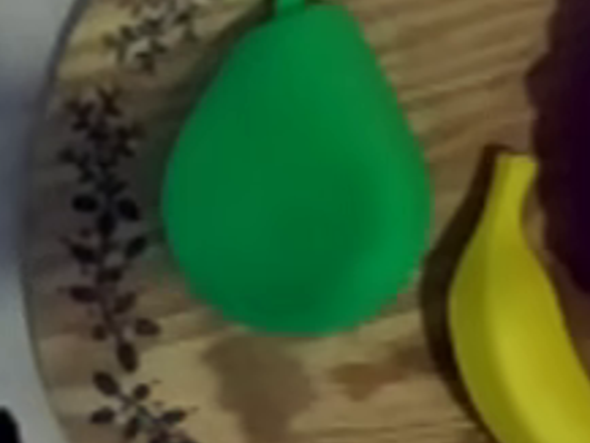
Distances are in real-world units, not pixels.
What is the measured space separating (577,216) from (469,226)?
3.6 cm

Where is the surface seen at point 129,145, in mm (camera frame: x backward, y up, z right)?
(-300, 22, -48)

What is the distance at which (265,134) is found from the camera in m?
0.26

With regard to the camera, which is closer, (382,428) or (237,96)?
(237,96)

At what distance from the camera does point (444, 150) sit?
0.32 m

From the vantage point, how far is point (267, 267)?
267 mm

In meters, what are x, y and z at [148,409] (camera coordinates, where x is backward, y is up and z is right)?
(-0.318, -0.057, -0.045)

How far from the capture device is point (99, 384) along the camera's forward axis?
1.028 ft

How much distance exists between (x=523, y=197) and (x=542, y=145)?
1.9 cm

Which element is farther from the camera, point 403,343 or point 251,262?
point 403,343

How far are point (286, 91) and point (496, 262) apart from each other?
85mm

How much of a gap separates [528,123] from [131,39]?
122 mm

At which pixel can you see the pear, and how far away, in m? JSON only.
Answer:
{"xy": [292, 183], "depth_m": 0.262}

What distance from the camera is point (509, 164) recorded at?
0.31m

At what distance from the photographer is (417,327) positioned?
0.33m

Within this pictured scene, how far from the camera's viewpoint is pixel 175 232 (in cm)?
27.3

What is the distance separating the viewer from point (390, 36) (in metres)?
0.31
